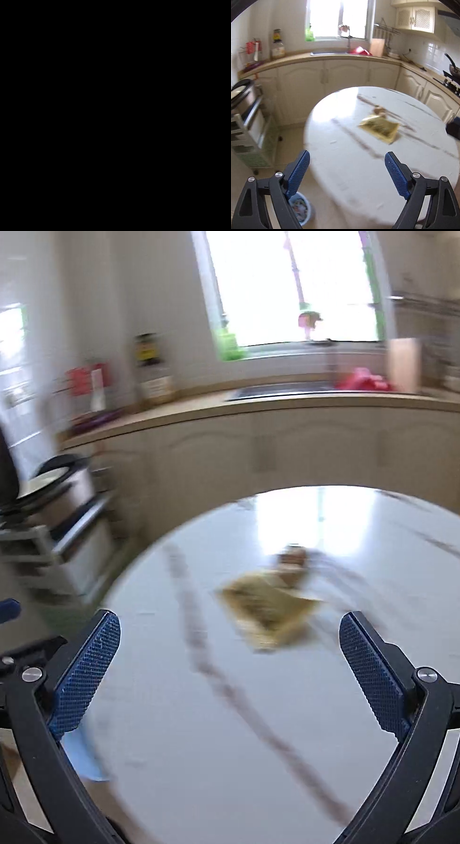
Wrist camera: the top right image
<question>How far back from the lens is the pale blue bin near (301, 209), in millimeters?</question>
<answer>487 millimeters, roughly.</answer>
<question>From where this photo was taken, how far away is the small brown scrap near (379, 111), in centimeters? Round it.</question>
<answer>About 33 centimeters.</answer>
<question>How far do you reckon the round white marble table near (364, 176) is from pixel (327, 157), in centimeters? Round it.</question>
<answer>9 centimeters or so.</answer>
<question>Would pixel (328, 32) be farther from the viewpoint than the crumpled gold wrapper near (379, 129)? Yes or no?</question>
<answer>yes</answer>
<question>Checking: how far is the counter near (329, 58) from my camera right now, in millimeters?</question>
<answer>864 millimeters, roughly.</answer>
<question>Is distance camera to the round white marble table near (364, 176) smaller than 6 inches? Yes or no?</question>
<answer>no</answer>
